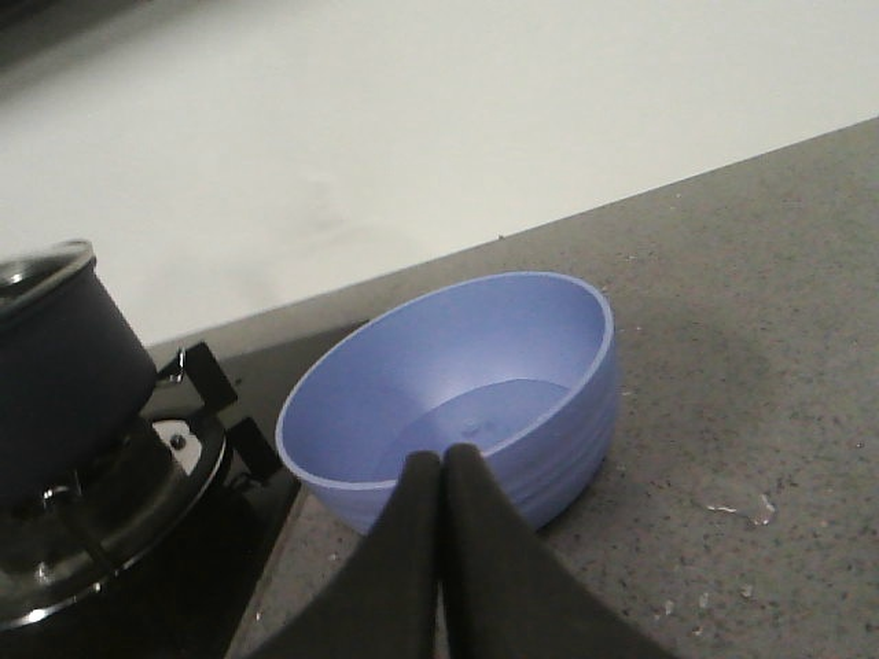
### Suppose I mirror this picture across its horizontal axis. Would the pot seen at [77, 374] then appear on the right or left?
left

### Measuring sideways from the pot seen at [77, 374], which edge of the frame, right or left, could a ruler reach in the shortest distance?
left

